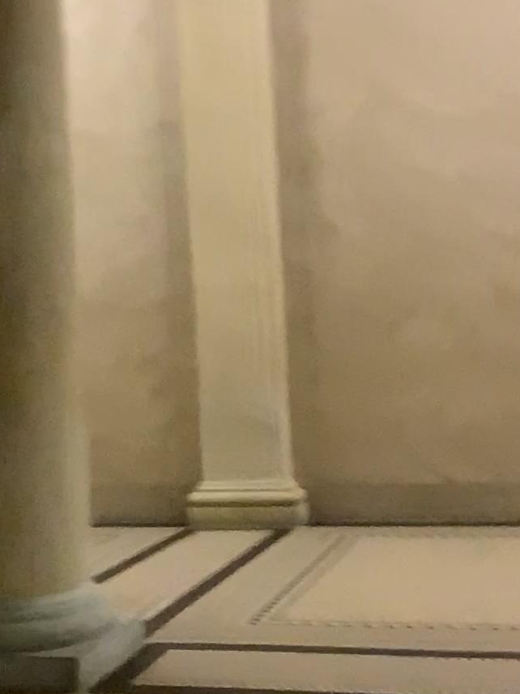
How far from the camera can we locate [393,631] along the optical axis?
191 inches

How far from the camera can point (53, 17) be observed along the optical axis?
4565 millimetres

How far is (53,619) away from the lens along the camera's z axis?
448 cm

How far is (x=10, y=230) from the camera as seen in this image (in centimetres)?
446

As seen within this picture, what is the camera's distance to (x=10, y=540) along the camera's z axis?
448 centimetres
